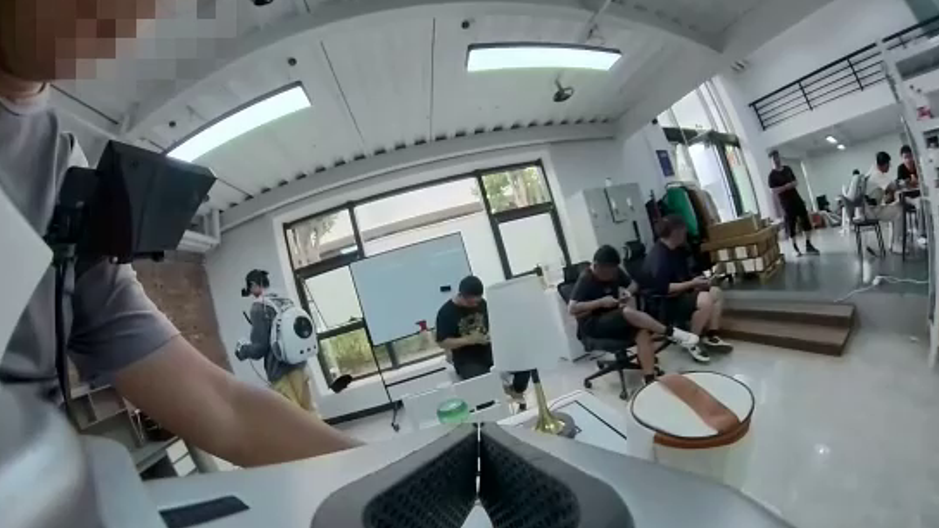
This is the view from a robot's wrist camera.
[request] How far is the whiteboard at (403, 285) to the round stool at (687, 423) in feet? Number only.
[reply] 8.5
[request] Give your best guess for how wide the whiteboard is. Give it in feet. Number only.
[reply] 3.8
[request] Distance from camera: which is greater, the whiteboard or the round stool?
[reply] whiteboard
